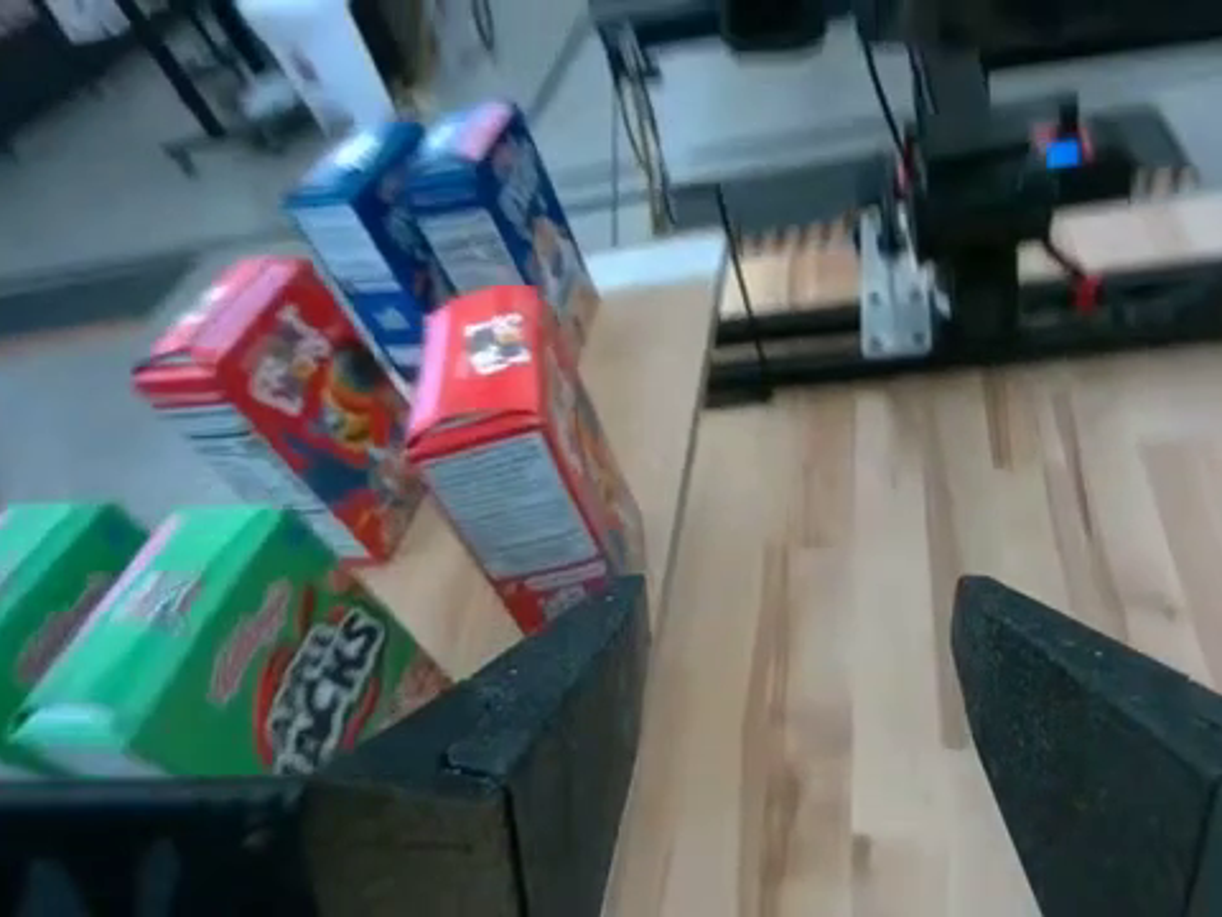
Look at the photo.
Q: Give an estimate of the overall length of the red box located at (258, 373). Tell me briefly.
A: Probably 13 cm.
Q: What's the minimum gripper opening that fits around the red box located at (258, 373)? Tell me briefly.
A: About 8 cm across.
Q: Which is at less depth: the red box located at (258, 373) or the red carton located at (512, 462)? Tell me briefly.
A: Should be the red carton.
